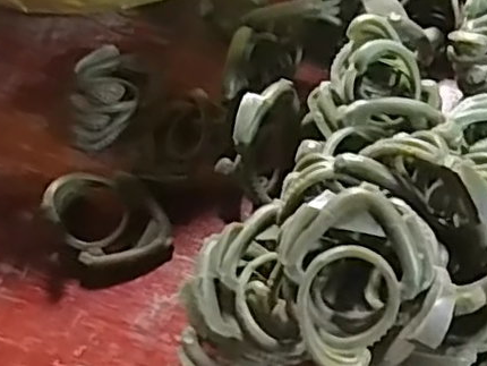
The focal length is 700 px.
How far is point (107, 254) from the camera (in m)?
0.206
